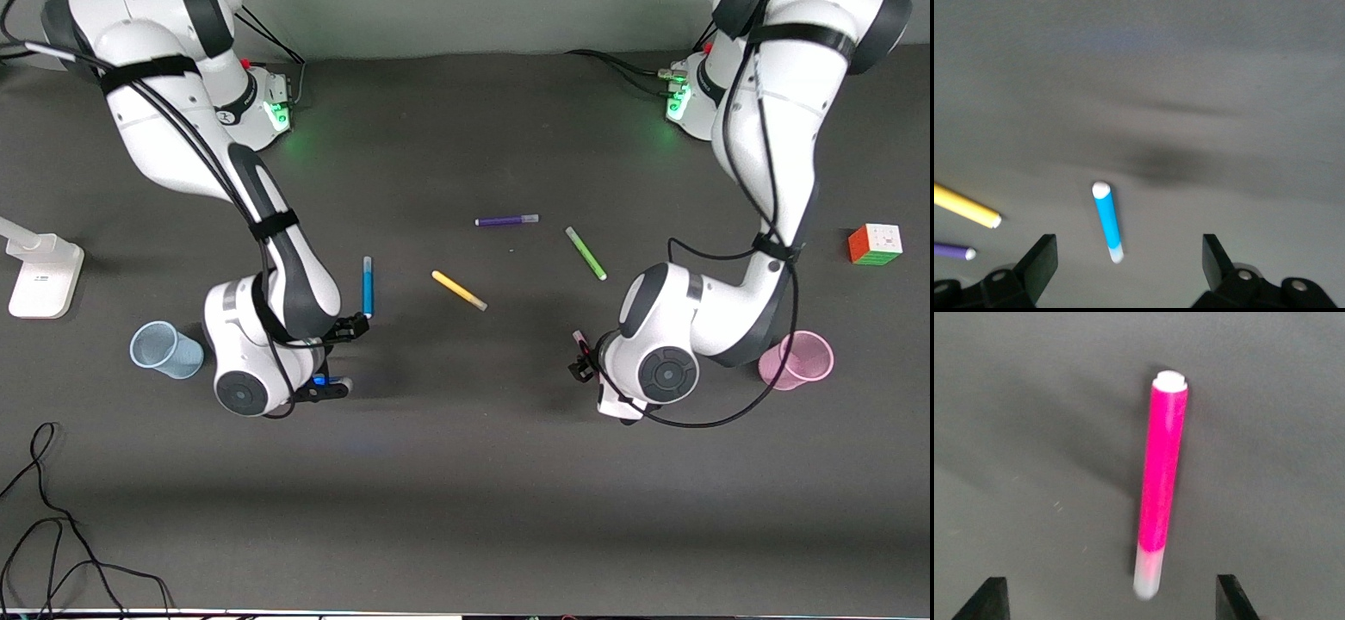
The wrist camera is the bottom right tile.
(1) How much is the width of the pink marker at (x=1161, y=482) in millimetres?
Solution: 16 mm
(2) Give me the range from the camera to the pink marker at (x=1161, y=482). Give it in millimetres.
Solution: 187 mm
